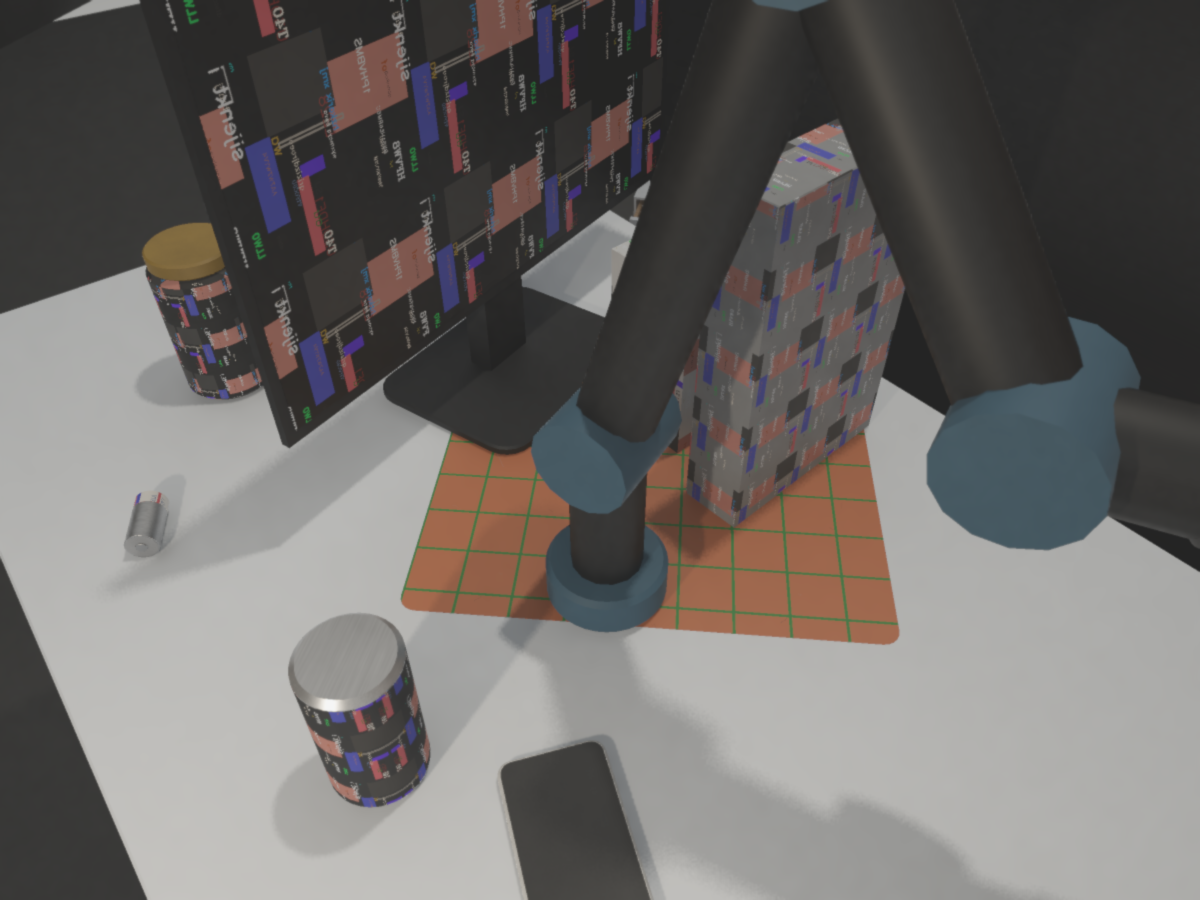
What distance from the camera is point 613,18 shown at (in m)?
0.82

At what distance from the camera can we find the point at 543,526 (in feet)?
2.50

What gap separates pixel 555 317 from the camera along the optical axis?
961mm

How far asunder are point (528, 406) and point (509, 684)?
289 millimetres

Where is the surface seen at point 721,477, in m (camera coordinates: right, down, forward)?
(0.097, 0.022, 0.741)

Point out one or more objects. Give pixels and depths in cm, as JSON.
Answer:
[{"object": "monitor", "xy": [413, 189], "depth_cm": 69.2}, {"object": "battery", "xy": [146, 524], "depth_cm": 73.2}]

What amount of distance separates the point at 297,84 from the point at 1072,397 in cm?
47.1

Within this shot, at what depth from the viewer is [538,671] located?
66.2 centimetres

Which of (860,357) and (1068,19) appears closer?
(860,357)

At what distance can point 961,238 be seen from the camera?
1.169 feet

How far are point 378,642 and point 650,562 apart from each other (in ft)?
0.75

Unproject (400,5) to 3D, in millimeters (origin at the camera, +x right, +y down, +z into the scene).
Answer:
(-132, -294, 614)

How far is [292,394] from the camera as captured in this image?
0.67m

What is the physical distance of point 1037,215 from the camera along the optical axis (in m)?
1.01

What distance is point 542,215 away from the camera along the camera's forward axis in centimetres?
84.9

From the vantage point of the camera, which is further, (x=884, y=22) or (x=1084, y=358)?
(x=1084, y=358)

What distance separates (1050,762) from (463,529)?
457 millimetres

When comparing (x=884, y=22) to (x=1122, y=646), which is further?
(x=1122, y=646)
